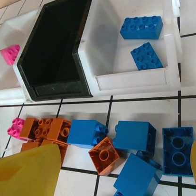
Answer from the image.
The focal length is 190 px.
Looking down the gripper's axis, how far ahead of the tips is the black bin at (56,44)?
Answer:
29.3 cm
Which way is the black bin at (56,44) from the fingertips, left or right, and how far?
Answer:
12.7 cm to the left
